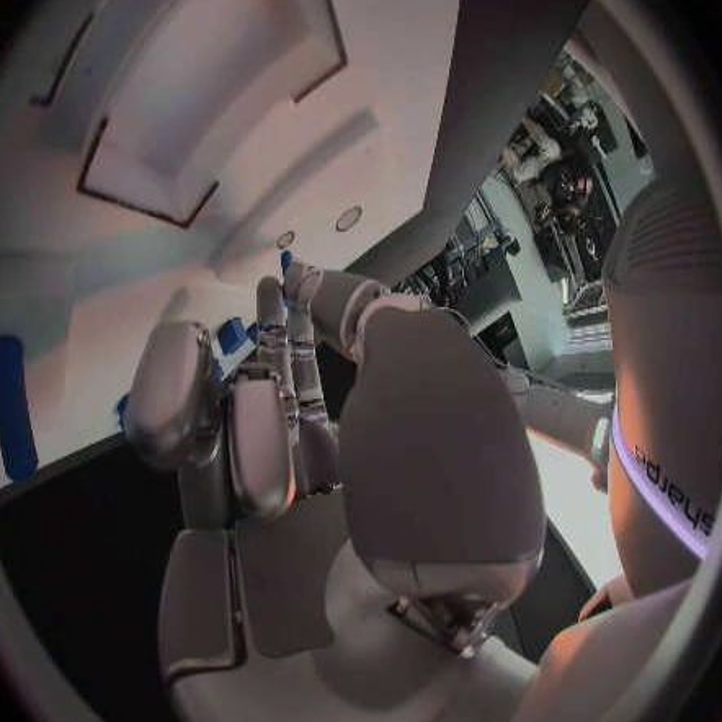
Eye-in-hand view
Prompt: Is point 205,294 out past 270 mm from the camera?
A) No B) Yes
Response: A

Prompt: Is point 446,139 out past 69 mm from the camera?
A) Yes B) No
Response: A

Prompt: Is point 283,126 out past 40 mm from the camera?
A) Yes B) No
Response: A

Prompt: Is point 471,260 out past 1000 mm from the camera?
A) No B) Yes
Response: B

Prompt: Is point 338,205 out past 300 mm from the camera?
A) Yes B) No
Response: B

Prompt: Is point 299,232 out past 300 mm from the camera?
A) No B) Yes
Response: A

